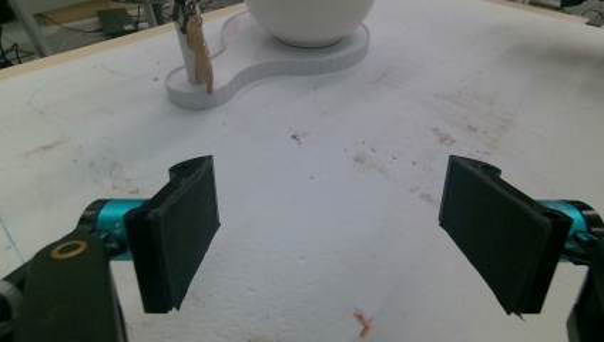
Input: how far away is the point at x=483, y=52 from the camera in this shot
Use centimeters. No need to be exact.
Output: approx. 36 cm
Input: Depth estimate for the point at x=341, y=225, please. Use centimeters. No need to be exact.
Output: approx. 18 cm
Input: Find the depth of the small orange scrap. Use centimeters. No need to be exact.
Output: approx. 14 cm
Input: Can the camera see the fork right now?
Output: no
